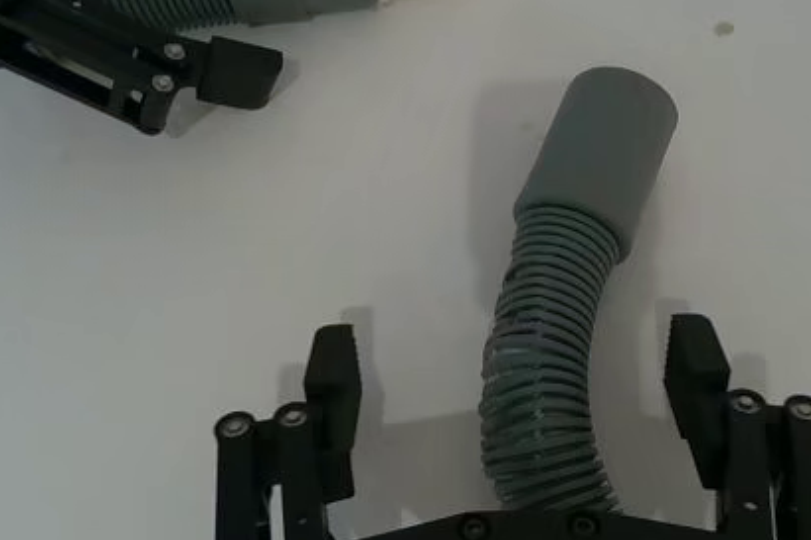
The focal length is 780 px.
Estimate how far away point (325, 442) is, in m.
0.150
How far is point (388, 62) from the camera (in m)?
0.192
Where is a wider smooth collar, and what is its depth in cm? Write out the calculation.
Position in the image: (610, 155)
Edges: (546, 134), (655, 176)
Apparent span = √((655 - 546)² + (176 - 134)²) = 117 px
True span ≈ 2.4 cm
Depth = focal length × true span / apparent span = 780 × 2.4 / 117 = 16.0 cm
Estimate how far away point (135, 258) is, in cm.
17.8
